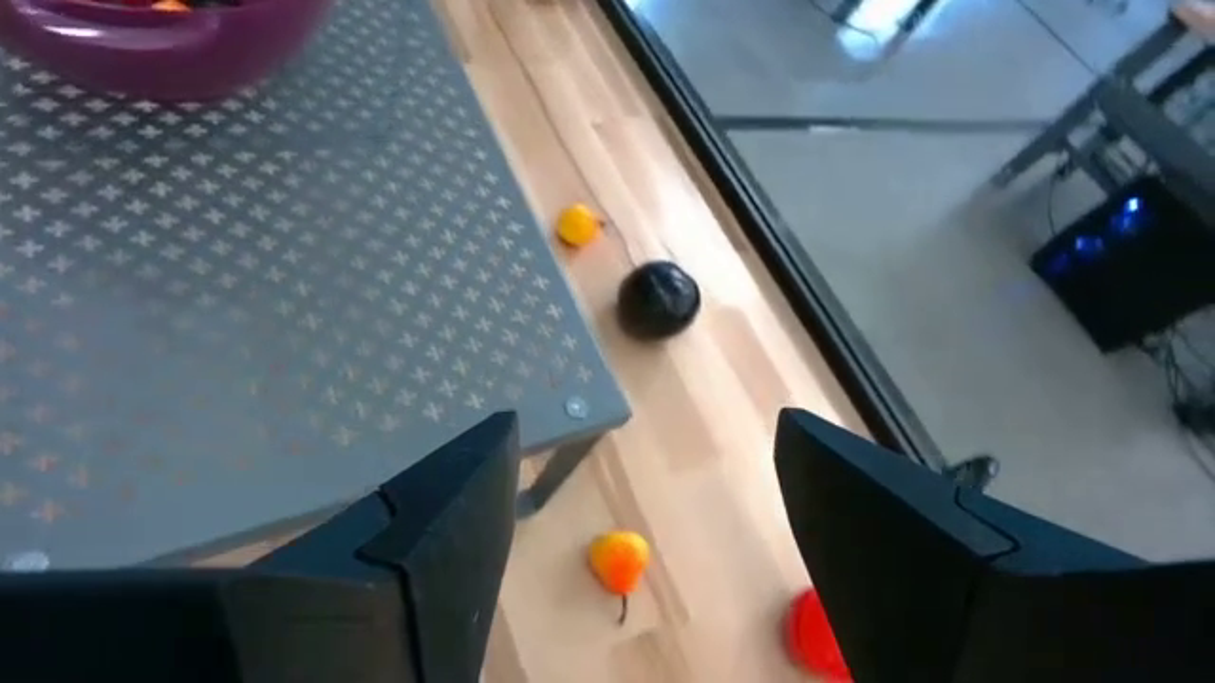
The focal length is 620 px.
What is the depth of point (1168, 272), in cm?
210.0
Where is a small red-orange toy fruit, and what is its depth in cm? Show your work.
Location: (617, 549)
Edges: (592, 563), (639, 583)
Span in pixels = sqrt((639 - 592)^2 + (583 - 563)^2) = 51 px
True span ≈ 2.8 cm
Depth = focal length * true span / span in pixels = 620 * 2.8 / 51 = 34.0 cm
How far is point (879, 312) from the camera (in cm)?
199.2
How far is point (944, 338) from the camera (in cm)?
203.6
